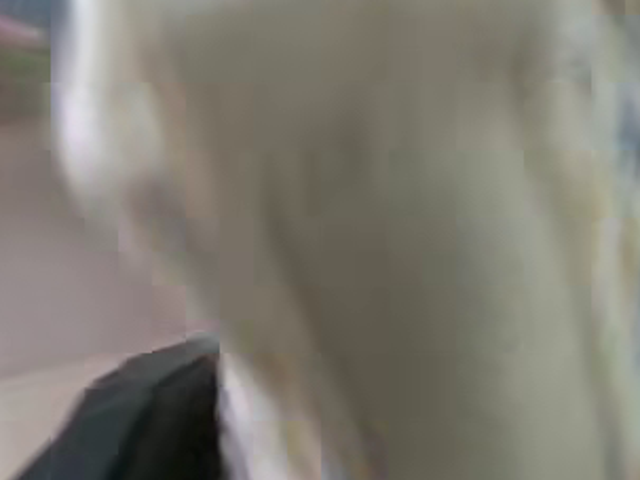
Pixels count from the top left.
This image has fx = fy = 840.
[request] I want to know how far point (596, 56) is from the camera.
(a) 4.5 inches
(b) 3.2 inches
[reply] b
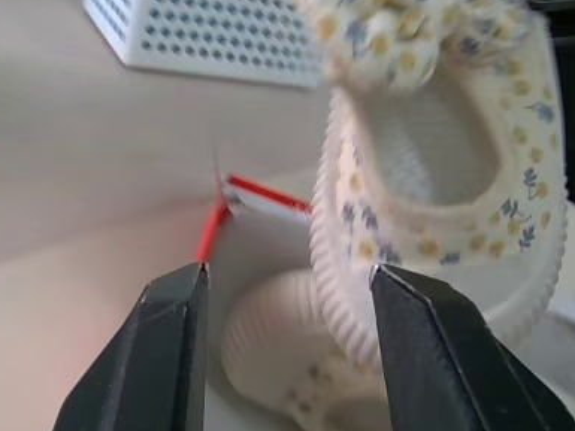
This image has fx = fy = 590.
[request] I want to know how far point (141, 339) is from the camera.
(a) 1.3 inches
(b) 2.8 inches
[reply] b
